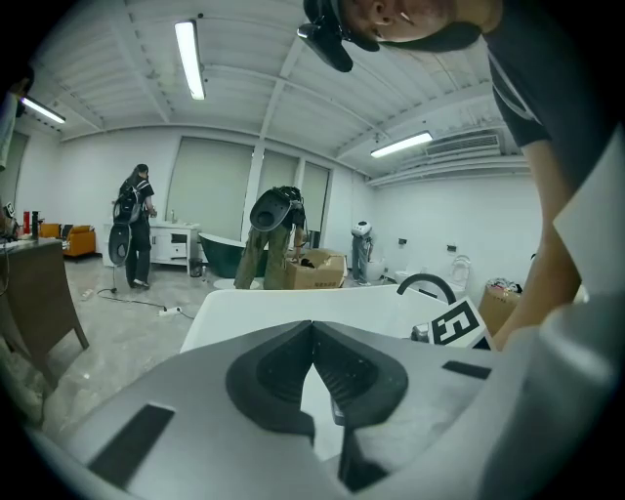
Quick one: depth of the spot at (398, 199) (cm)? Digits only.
345.9
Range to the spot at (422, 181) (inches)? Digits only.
111.8
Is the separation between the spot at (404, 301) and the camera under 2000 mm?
yes
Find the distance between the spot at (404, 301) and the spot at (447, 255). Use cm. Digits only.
262.5
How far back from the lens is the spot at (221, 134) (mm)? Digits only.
2234
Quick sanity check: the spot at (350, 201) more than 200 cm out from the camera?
yes
